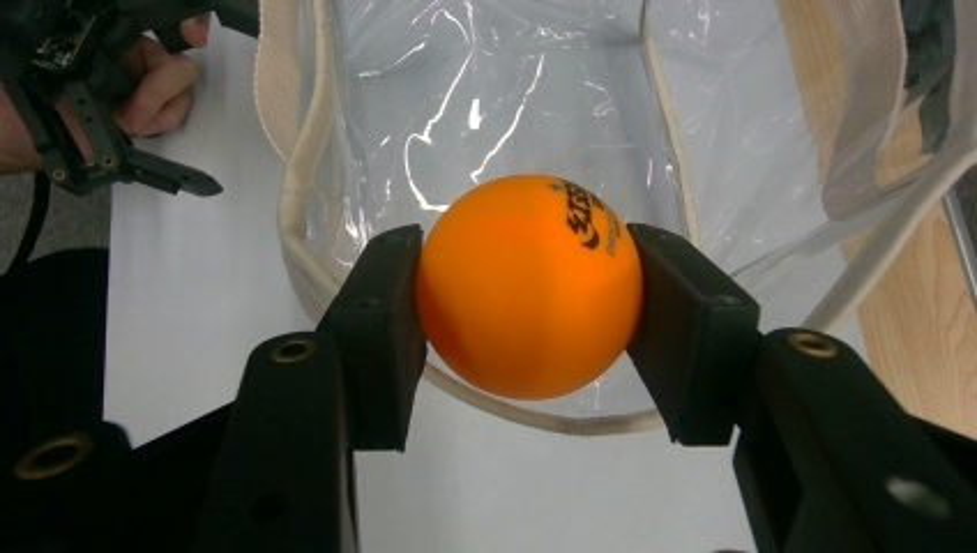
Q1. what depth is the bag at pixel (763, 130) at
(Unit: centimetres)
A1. 36.0 cm

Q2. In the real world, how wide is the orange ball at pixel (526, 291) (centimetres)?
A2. 4.1 cm

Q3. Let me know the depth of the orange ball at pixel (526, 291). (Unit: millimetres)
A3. 83 mm

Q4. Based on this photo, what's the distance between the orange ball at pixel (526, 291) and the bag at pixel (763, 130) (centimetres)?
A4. 35.5 cm

